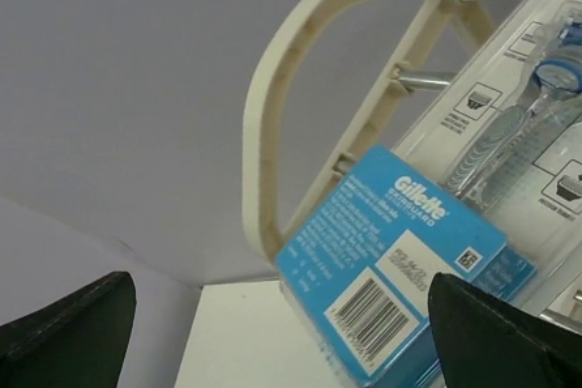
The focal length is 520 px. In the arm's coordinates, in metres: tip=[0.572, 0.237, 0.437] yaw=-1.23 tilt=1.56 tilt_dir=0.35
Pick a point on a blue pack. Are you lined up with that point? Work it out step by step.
Blue pack: at (360, 264)
Going straight down, the gripper lands at: (369, 335)
Offset right in the picture ~ 0.000 m
Offset up in the picture ~ 0.029 m
Picture right, in the arm's axes = (cos(yaw), sin(yaw)) = (cos(-1.23), sin(-1.23)) = (0.334, -0.942)
Picture up, in the arm's axes = (-sin(yaw), cos(yaw)) = (0.942, 0.334)
Move = offset right * picture right + offset up * picture up = 0.000 * (0.334, -0.942) + 0.029 * (0.942, 0.334) = (0.027, 0.010) m
Goal = tip + move = (0.572, 0.237) + (0.027, 0.010) = (0.599, 0.247) m
Distance to move = sqrt(0.027**2 + 0.010**2) = 0.029 m
Lined up (within 0.02 m)? 0.029 >= 0.02, so no
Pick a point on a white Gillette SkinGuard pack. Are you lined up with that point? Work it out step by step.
White Gillette SkinGuard pack: at (569, 120)
Going straight down, the gripper lands at: (369, 335)
Offset right in the picture ~ 0.084 m
Offset up in the picture ~ 0.066 m
Picture right, in the arm's axes = (cos(yaw), sin(yaw)) = (cos(-1.23), sin(-1.23)) = (0.334, -0.942)
Picture up, in the arm's axes = (-sin(yaw), cos(yaw)) = (0.942, 0.334)
Move = offset right * picture right + offset up * picture up = 0.084 * (0.334, -0.942) + 0.066 * (0.942, 0.334) = (0.090, -0.057) m
Goal = tip + move = (0.572, 0.237) + (0.090, -0.057) = (0.662, 0.180) m
Distance to move = sqrt(0.090**2 + (-0.057)**2) = 0.107 m
Lined up (within 0.02 m)? 0.107 >= 0.02, so no
